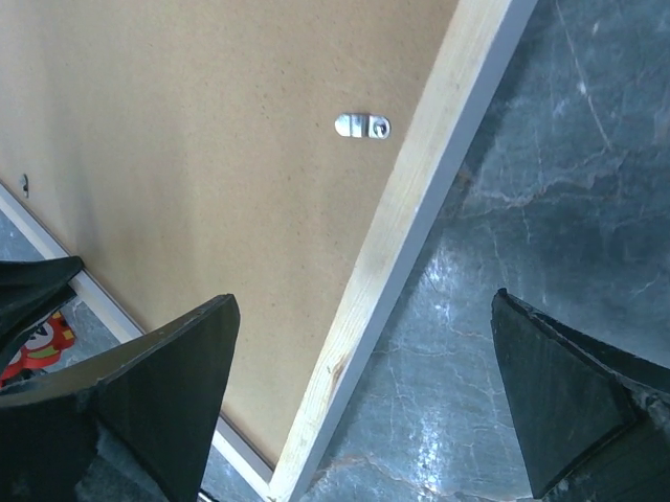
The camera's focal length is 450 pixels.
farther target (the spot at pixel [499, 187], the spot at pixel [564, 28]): spot at pixel [499, 187]
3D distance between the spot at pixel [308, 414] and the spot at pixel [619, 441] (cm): 17
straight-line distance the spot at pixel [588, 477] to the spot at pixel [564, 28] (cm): 12
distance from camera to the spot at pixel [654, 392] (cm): 7
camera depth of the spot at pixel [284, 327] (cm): 23
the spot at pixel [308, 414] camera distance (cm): 22
